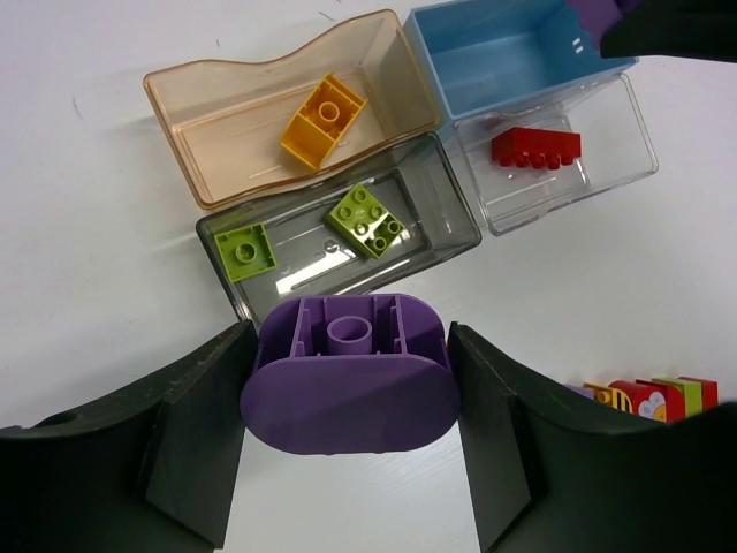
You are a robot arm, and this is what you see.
Query: Using the usual image convention with the origin at the top-left corner, which has a smaller row index: the red lego seen at (521, 146) or the purple lego seen at (351, 377)?
Result: the red lego
Query: For the red lego seen at (521, 146) and the purple lego seen at (351, 377) to be equally far from the camera by moving only the purple lego seen at (351, 377), should the purple lego seen at (351, 377) go toward the camera or away from the camera?
Result: away from the camera
Query: Someone behind the camera is looking at the red lego seen at (521, 146). Which way should they turn their head to see the purple lego seen at (351, 377), right or left?
Result: left
Query: Which side should I shove the red lego seen at (521, 146) from, left or right, so it slides out of the frame across the more distant side edge?
Result: right
Query: If someone viewed this photo upside down, would the purple lego seen at (351, 377) look lower than the red lego seen at (521, 146) to them?
Result: no
